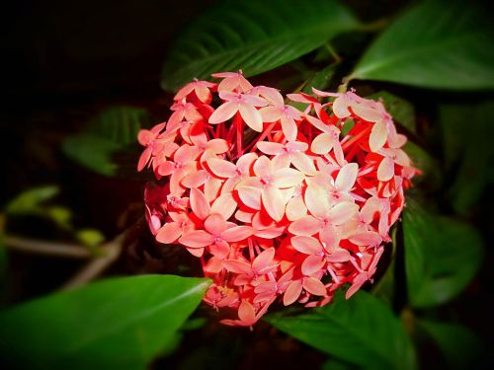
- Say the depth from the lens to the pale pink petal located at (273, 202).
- 183 millimeters.
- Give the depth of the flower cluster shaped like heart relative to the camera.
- 185 millimeters.
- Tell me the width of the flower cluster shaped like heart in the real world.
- 103 millimeters.
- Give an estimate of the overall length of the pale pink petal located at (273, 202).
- 13 millimeters.
